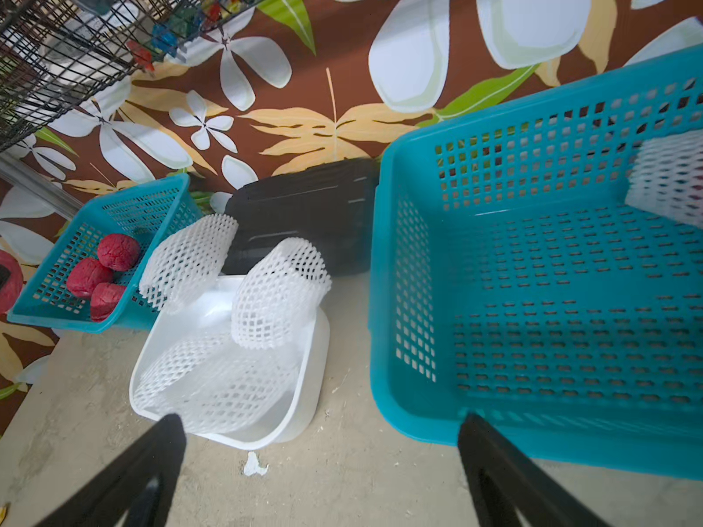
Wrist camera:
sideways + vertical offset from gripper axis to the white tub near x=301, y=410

1.8 cm left and 14.8 cm down

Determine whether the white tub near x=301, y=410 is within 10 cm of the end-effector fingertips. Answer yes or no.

no

